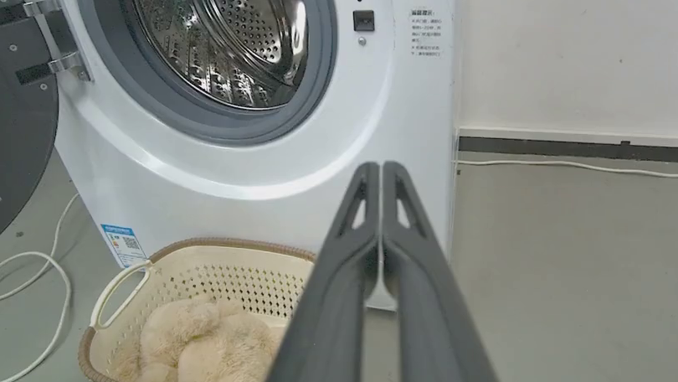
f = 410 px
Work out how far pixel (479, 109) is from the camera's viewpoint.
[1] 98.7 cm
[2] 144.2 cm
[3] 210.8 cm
[1]
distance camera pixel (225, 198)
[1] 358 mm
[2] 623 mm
[2]
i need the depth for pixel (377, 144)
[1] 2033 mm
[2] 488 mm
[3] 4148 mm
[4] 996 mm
[2]
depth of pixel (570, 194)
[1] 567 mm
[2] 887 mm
[2]
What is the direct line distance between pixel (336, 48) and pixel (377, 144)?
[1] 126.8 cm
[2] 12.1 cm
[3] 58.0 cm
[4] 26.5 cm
[2]
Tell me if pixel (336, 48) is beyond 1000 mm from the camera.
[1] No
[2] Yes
[1]
